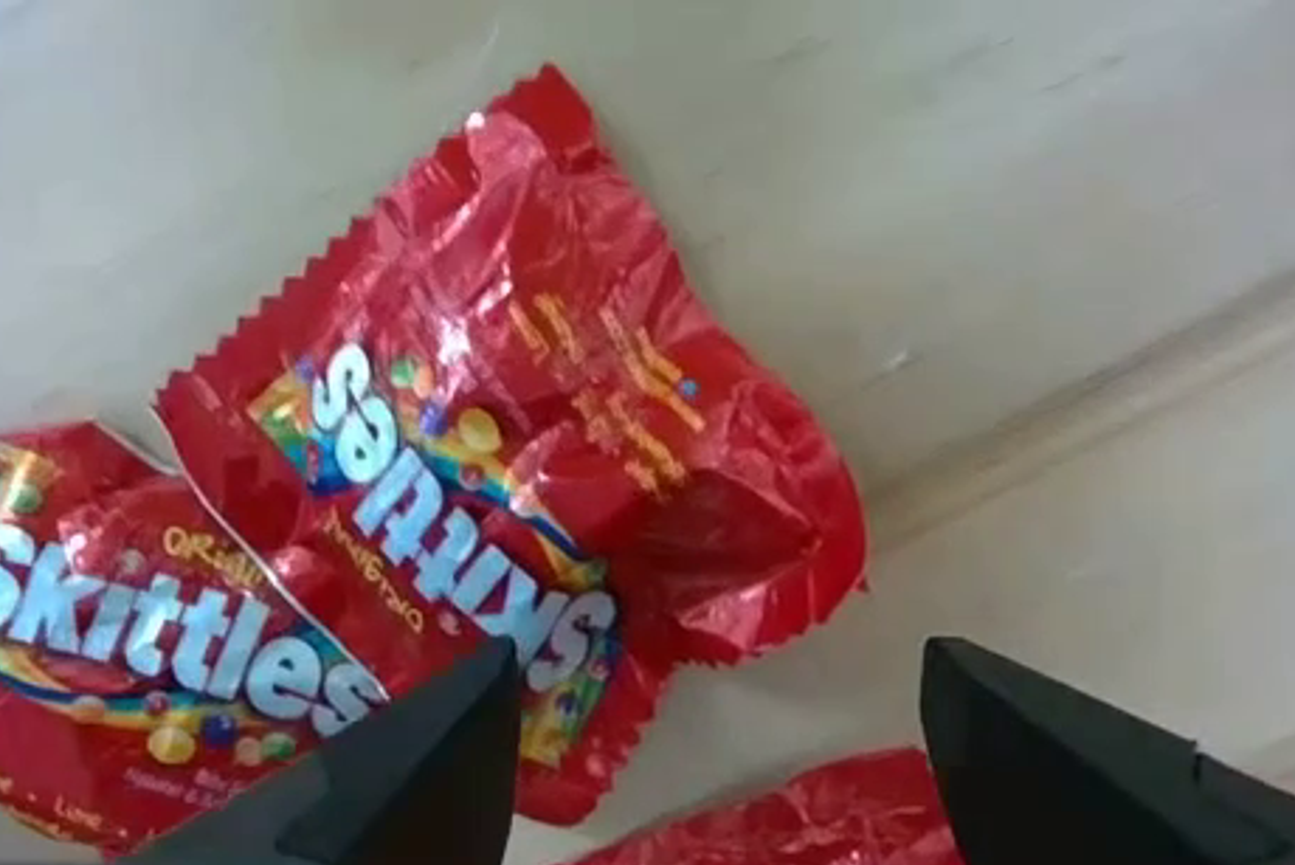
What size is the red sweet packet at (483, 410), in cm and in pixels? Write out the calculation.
Real span ~ 7.1 cm
Edges: (341, 238), (688, 660)
Span in the image = sqrt((688 - 341)**2 + (660 - 238)**2) = 546 px
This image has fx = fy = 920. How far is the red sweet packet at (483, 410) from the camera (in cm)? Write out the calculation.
Distance from the camera = focal length * real span / span in the image = 920 * 7.1 / 546 = 12.0 cm
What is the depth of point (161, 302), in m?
0.126
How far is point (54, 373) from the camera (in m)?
0.129
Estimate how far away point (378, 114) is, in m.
0.118
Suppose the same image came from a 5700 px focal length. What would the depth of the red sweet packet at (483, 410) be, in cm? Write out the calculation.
Distance from the camera = focal length * real span / span in the image = 5700 * 7.1 / 546 = 74.1 cm
